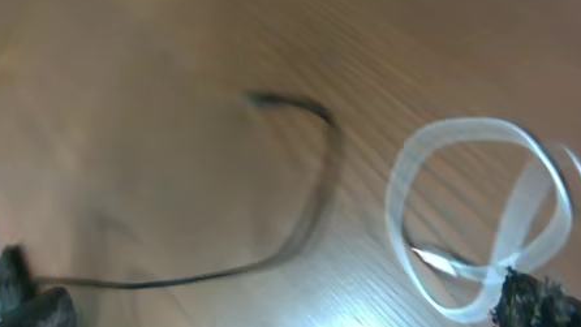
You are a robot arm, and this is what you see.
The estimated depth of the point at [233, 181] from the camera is 401 mm.
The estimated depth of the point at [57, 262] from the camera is 557 mm.
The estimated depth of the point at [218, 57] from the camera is 443 mm.
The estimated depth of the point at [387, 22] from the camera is 339 mm.
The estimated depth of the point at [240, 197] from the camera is 392 mm.
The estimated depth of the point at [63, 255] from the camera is 550 mm.
